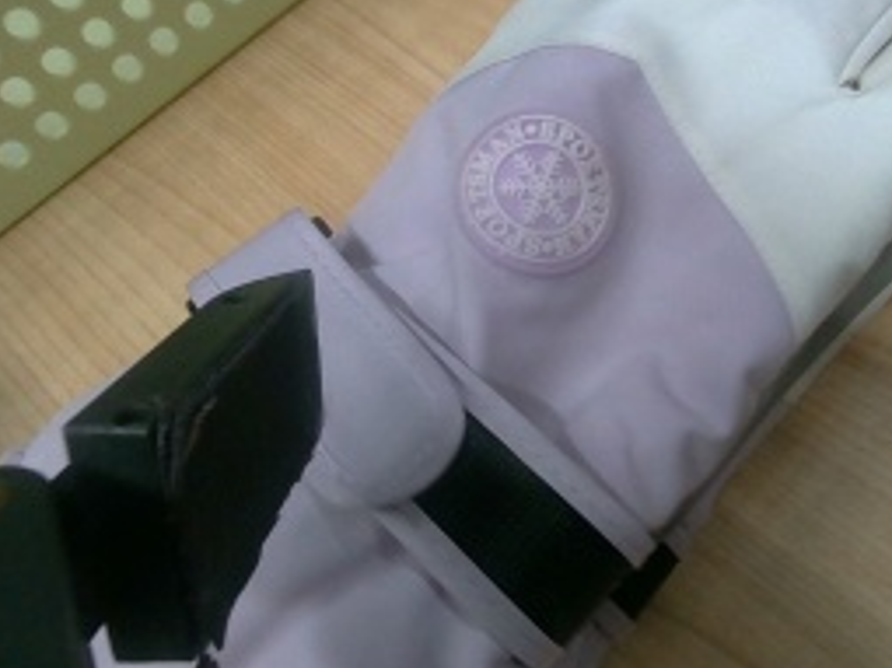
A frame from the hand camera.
Estimate depth: the round snowflake badge at x=540, y=190.
1: 0.07 m
2: 0.13 m
-> 2
the round snowflake badge at x=540, y=190 broader than 0.05 m
1: Yes
2: No
-> 2
